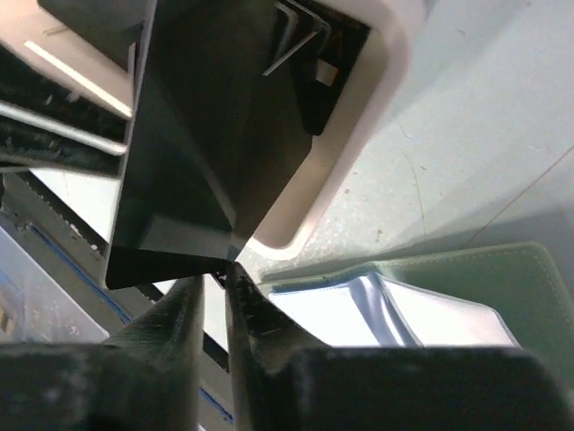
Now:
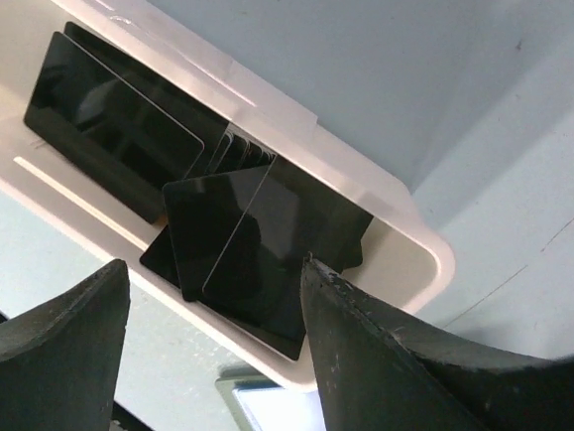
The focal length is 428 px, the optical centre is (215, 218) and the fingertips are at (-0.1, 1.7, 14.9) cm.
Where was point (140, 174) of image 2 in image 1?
[131, 36]
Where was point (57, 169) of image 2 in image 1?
[65, 52]
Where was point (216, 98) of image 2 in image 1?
out of view
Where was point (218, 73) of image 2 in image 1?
out of view
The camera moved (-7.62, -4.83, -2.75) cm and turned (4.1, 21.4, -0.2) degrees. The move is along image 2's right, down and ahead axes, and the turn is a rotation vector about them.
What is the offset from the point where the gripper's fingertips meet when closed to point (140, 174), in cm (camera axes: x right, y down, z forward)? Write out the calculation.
Same point in image 1: (131, 36)
Lens distortion: small
Corrected for the turn = (131, 36) rotated by (-4.1, -21.4, 0.2) degrees = (-51, 45)
Parallax in x = -51 - 140 = -191 px
Pixels from centre = -51 - 215 = -266 px
Depth = (focal length * move right - pixels from centre * move ahead) / parallax = (428 * (-7.62) - (-266) * (-2.75)) / (-191) = (-3261.36 - 731.5) / (-191) = -3992.86 / (-191) = 20.9 cm
Right of the camera = (x - centre x) * depth / focal length = (140 - 215) * 20.9 / 428 = -3.7 cm
Down from the camera = (y - centre y) * depth / focal length = (174 - 218) * 20.9 / 428 = -2.1 cm
Offset = (right, down, depth) - fingertips = (-3.7, -2.1, 20.9) - (-0.1, 1.7, 14.9) = (-3.6, -3.8, 6.0) cm
Would closing now pinch that exact spot? no
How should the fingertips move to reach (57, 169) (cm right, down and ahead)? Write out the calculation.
Same point in image 1: (65, 52)
Lens distortion: small
Corrected for the turn = (65, 52) rotated by (-4.1, -21.4, 0.2) degrees = (-144, 51)
Parallax in x = -144 - 57 = -201 px
Pixels from centre = -144 - 215 = -359 px
Depth = (focal length * move right - pixels from centre * move ahead) / parallax = (428 * (-7.62) - (-359) * (-2.75)) / (-201) = (-3261.36 - 987.25) / (-201) = -4248.61 / (-201) = 21.1 cm
Right of the camera = (x - centre x) * depth / focal length = (57 - 215) * 21.1 / 428 = -7.8 cm
Down from the camera = (y - centre y) * depth / focal length = (169 - 218) * 21.1 / 428 = -2.4 cm
Offset = (right, down, depth) - fingertips = (-7.8, -2.4, 21.1) - (-0.1, 1.7, 14.9) = (-7.7, -4.1, 6.2) cm
Would closing now pinch that exact spot? no
